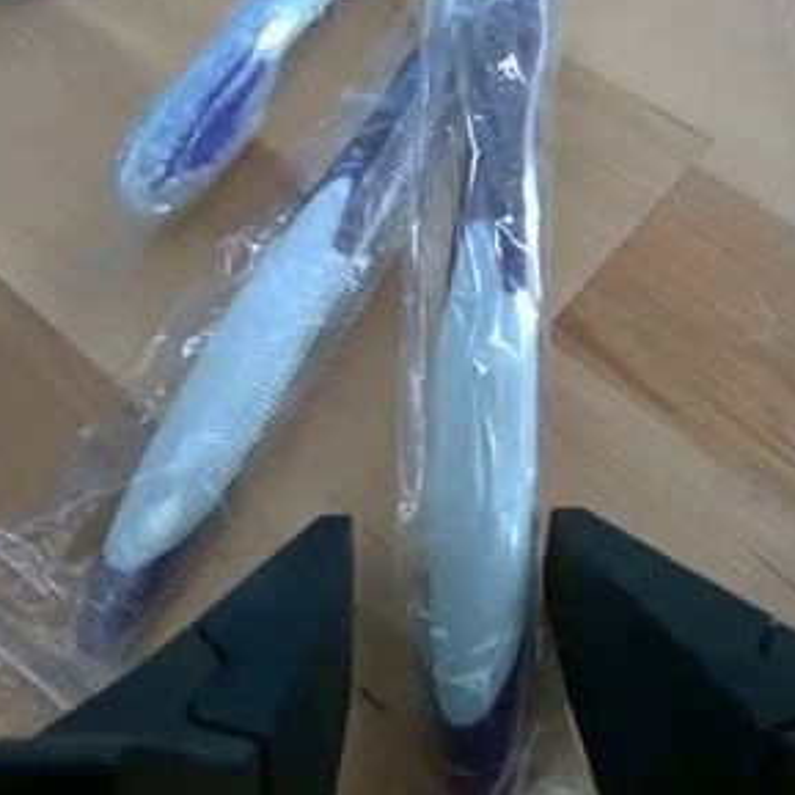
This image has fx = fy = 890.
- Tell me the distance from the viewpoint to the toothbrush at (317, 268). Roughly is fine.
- 4 inches
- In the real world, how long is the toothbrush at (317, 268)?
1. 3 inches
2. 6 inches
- 1
